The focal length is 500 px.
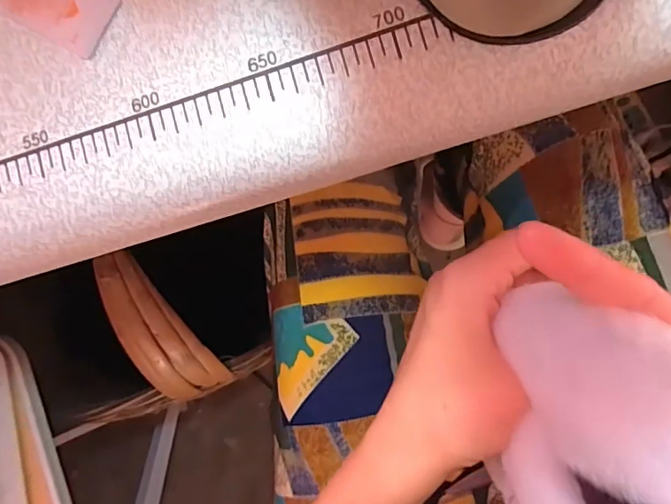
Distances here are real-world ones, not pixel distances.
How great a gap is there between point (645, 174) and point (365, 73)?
0.822 feet

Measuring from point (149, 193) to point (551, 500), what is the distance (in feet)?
0.606

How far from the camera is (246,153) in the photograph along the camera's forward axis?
7.73 inches

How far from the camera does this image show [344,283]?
349 mm

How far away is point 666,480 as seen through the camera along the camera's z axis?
12.7 centimetres

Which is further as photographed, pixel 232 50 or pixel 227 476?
pixel 227 476

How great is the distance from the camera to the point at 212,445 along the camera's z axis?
961mm

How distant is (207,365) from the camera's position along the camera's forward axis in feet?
2.037

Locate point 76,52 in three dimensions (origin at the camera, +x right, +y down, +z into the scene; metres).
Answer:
(-0.107, -0.083, 0.205)

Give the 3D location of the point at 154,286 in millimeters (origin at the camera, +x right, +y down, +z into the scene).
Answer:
(-195, 37, 542)

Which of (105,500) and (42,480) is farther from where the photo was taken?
(105,500)

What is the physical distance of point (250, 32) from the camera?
19.3 cm

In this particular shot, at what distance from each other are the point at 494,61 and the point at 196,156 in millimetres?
119

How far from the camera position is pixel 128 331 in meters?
0.548

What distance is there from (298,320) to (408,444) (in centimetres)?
17.5

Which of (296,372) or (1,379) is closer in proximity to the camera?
(296,372)

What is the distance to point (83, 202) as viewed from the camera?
0.207 m

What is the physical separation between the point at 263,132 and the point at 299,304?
186mm

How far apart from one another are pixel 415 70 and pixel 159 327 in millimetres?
463

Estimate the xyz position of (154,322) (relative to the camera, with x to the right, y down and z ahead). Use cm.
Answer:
(-19.9, 7.7, 55.3)

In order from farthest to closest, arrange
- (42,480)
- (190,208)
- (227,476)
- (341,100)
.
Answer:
(227,476) > (42,480) > (190,208) > (341,100)

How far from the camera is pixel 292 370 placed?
36.4 cm

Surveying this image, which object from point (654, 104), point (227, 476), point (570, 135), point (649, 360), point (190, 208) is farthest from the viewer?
point (227, 476)
